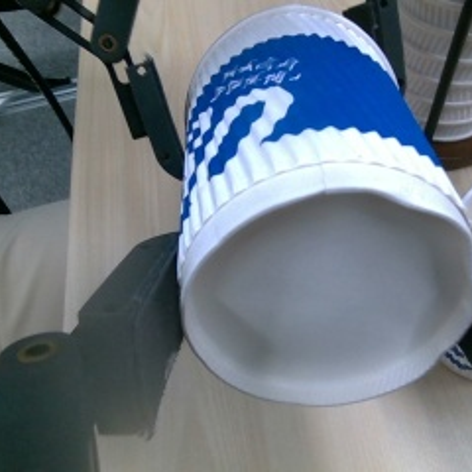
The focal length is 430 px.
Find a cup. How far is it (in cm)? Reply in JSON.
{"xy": [331, 276], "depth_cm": 7.9}
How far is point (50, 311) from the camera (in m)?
0.35
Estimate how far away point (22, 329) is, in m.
0.34
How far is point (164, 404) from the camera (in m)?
0.23
